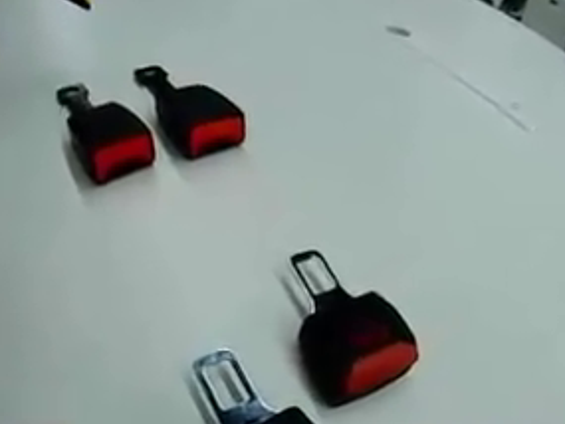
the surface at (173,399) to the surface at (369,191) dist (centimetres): 21
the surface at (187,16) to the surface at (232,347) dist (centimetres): 48
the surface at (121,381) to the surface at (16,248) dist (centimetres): 12
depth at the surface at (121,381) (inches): 7
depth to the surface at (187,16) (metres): 0.53
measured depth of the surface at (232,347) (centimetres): 21
